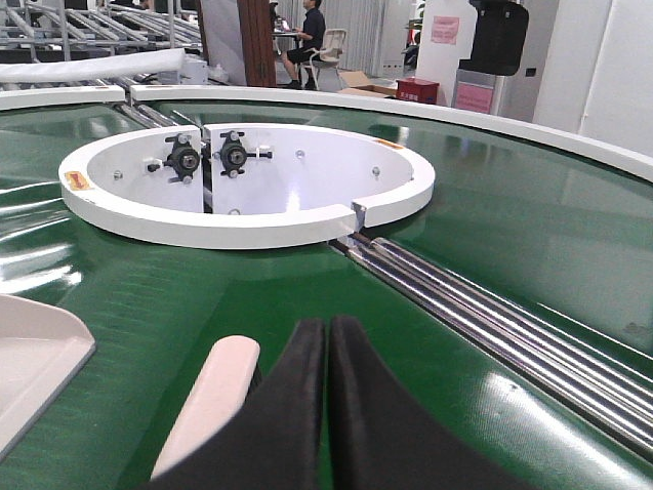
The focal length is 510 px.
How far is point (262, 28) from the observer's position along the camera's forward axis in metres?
1.964

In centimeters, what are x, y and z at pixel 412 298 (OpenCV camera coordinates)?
(9.8, 6.1, 58.2)

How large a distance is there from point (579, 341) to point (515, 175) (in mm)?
607

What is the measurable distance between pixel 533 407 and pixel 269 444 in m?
0.420

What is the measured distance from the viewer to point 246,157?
1.146m

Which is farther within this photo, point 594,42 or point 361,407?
point 594,42

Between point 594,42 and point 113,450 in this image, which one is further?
point 594,42

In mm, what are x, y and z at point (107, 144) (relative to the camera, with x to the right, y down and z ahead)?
(-394, -182, 914)

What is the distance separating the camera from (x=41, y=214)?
2.353ft

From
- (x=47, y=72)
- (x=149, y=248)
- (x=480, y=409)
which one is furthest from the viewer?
(x=47, y=72)

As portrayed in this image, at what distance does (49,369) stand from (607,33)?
11.706ft

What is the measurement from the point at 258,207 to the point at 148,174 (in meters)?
0.279

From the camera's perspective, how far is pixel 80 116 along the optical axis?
50.35 inches

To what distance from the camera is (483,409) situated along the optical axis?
0.427 m

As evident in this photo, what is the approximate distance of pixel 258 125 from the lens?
3.803 ft

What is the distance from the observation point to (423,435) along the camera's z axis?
0.239ft

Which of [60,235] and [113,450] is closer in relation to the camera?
[113,450]

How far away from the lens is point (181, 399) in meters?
0.416

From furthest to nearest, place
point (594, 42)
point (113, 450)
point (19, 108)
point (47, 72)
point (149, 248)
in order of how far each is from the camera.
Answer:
point (594, 42), point (47, 72), point (19, 108), point (149, 248), point (113, 450)

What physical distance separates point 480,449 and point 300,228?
1.159 feet

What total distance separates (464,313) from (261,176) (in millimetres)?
724

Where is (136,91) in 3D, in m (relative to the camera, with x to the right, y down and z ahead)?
(-0.548, -0.444, 1.464)

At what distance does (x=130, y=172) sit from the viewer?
0.969 meters
